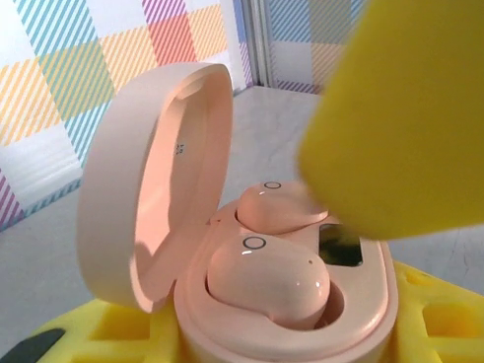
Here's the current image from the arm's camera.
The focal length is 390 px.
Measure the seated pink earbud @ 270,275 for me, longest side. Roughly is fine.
I make the seated pink earbud @ 270,275 about 0.02 meters.
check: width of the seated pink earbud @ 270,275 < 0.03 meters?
Yes
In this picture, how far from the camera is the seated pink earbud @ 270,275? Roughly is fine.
0.06 meters.
